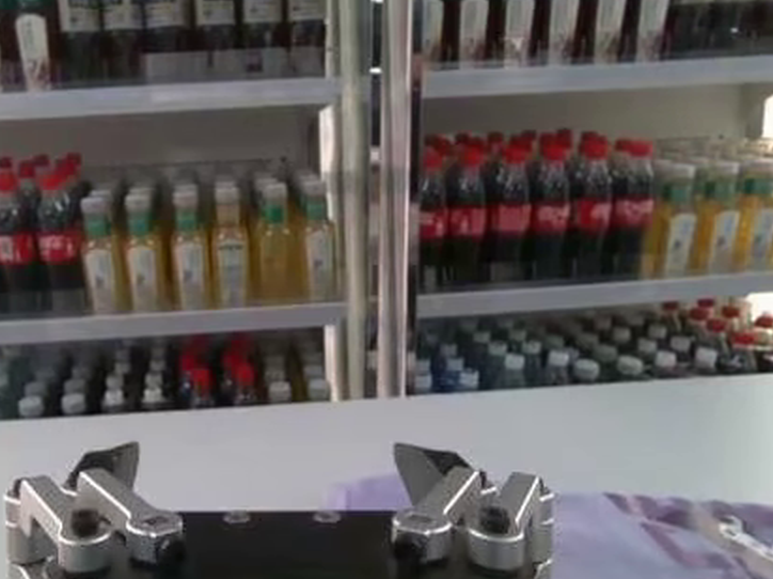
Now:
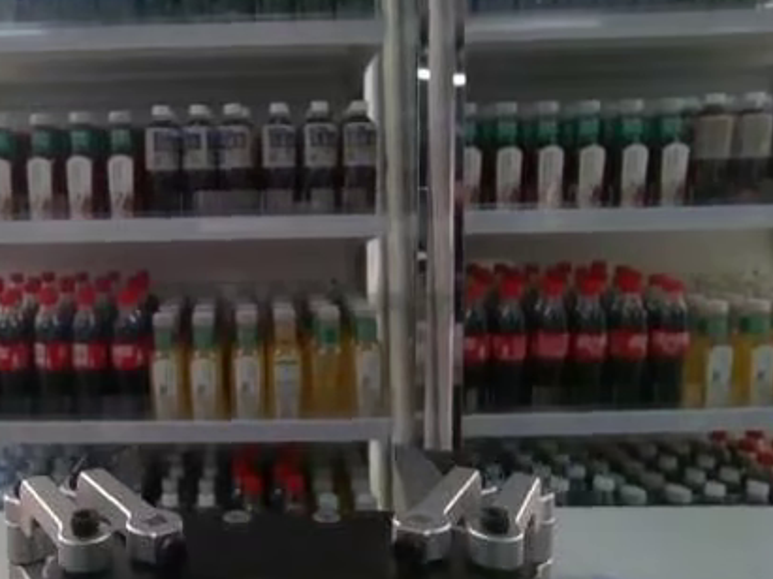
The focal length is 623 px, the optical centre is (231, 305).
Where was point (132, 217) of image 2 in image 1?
[50, 88]
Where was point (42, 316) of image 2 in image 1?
out of view
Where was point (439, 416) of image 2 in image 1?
[394, 300]
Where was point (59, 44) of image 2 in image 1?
out of view
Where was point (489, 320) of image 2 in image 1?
[448, 193]
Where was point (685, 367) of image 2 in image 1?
[647, 236]
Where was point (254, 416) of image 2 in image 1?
[200, 306]
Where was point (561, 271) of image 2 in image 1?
[525, 139]
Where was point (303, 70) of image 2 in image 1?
out of view
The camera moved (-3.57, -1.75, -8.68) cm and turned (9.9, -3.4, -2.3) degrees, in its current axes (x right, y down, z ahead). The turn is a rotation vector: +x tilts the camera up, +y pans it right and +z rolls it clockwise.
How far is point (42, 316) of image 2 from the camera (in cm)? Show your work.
Same point in image 1: out of view, so can't triangulate
Estimated depth ≈ 111.5 cm
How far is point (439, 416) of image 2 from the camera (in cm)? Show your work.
Same point in image 1: (394, 300)
Lens distortion: small
With the camera's turn undone = (394, 300) rotated by (-9.9, 3.4, 2.3) degrees = (435, 417)
Shift in x = 435 − 439 = -4 px, too small to triangulate
Estimated depth ≈ 98.6 cm
